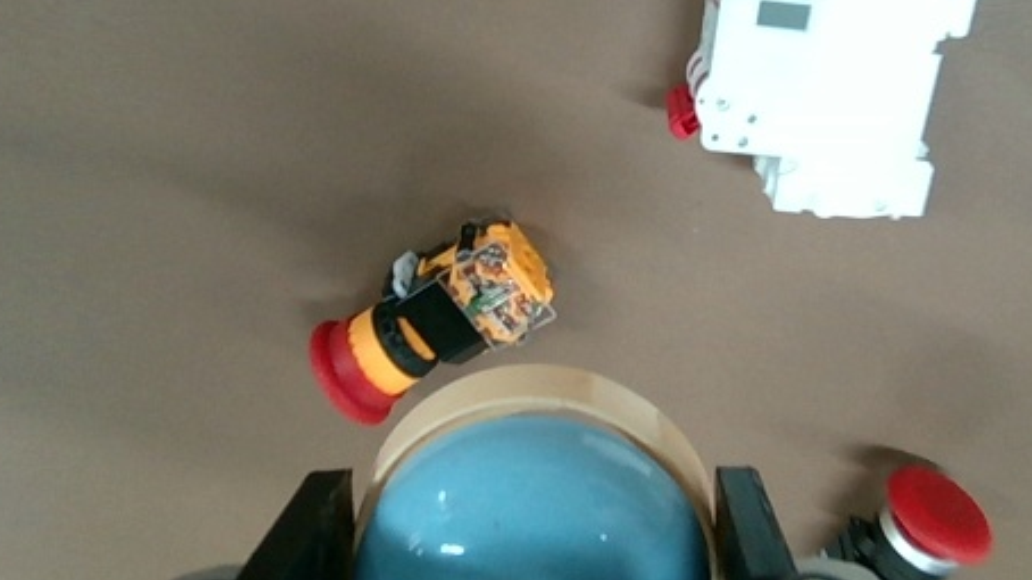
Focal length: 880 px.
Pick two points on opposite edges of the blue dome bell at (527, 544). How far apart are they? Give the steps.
Real size ≈ 5.8 cm
Opposite edges: (355, 544), (712, 544)
Size in the image = 712 - 355 = 357 px
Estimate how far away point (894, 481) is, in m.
0.308
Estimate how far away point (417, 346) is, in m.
0.279
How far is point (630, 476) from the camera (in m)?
0.139
